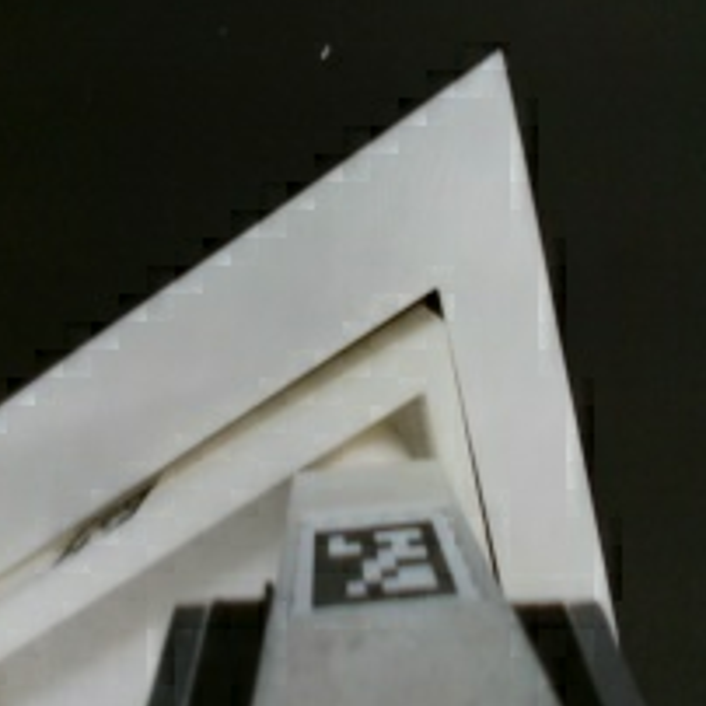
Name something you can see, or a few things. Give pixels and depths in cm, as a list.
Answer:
- white rimmed panel (417, 246): 11.2 cm

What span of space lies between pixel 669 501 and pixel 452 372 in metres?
0.066

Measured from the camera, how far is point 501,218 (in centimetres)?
11.0

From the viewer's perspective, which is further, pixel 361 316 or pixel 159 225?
pixel 159 225

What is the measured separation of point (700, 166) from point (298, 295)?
96 millimetres

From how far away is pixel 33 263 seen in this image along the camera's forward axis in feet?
0.487

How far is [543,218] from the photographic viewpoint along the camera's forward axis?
135mm

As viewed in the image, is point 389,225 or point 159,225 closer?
point 389,225

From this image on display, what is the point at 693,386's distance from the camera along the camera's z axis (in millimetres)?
136

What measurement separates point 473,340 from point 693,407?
64 mm

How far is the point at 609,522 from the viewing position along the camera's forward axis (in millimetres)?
141

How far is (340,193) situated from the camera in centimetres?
11.2

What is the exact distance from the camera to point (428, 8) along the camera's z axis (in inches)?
5.24

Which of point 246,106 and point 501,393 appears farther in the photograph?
point 246,106

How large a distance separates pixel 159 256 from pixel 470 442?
8.5 cm

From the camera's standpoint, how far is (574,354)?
13.8 cm

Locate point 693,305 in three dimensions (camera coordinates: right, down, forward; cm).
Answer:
(8.2, -0.6, 13.4)

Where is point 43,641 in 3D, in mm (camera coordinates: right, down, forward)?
(-87, 46, 156)
